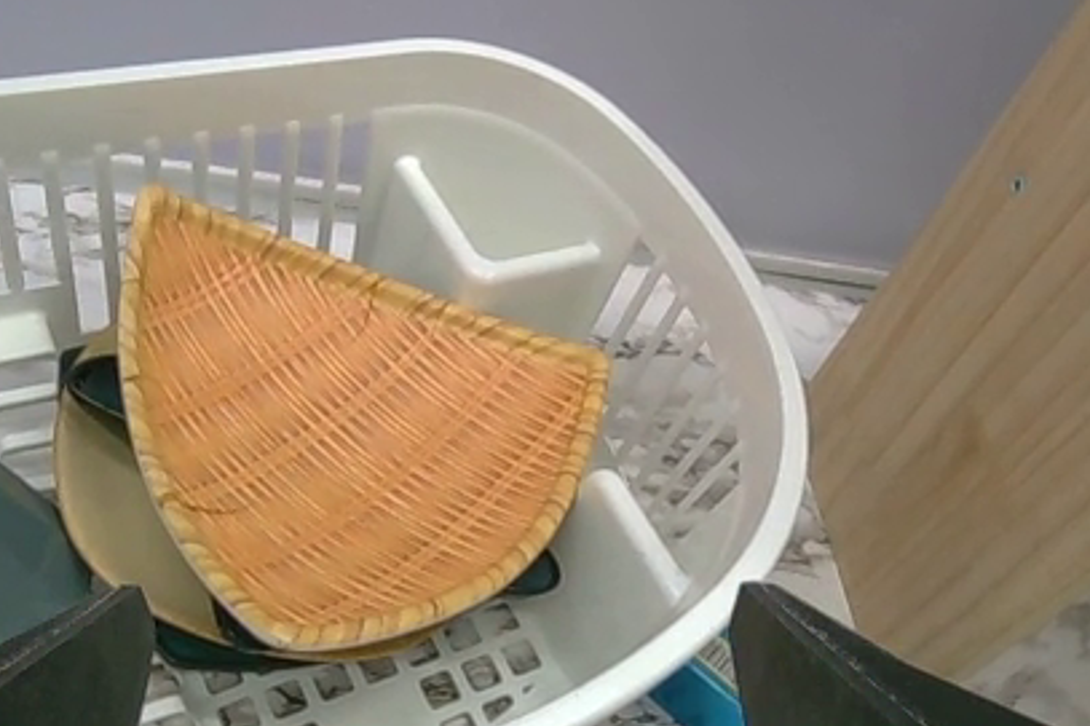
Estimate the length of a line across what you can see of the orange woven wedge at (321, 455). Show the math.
Actual span ≈ 18.3 cm
Edge pixels: (124, 382), (548, 540)
Span in pixels = √((548 − 124)² + (540 − 382)²) = 452 px
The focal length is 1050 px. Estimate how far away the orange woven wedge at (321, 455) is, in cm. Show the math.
Distance from the camera = focal length × actual span ÷ span in pixels = 1050 × 18.3 ÷ 452 = 42.5 cm
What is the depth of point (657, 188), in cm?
48.7
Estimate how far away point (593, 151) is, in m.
0.511
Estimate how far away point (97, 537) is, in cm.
41.5
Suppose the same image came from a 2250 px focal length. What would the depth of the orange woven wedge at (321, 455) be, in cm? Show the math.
Distance from the camera = focal length × actual span ÷ span in pixels = 2250 × 18.3 ÷ 452 = 91.1 cm
